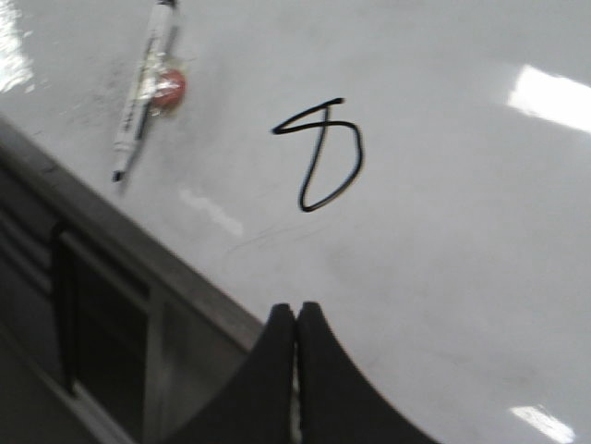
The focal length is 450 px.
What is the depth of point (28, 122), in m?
0.388
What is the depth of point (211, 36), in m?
0.345
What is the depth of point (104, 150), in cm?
35.2
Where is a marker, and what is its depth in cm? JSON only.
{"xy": [134, 116], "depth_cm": 34.0}
